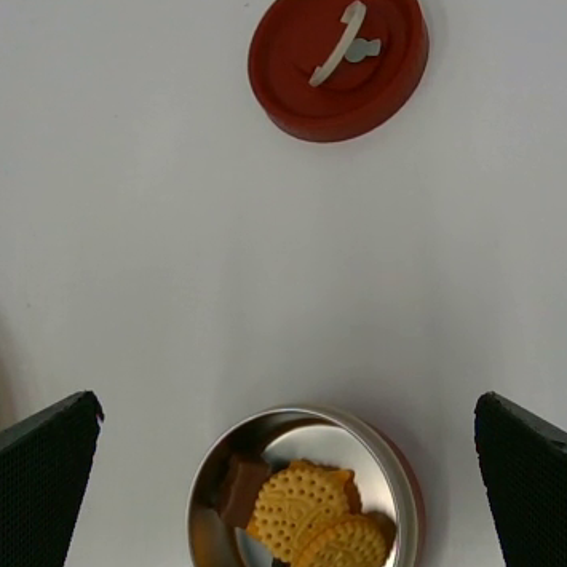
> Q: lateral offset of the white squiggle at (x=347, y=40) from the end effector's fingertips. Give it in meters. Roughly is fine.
0.03 m to the right
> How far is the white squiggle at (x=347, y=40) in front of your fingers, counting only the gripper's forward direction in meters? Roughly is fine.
approximately 0.27 m
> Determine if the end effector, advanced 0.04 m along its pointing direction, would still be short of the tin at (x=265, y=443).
yep
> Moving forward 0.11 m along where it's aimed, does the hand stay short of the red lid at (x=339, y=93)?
yep
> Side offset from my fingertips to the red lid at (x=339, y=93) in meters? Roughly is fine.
0.03 m to the right
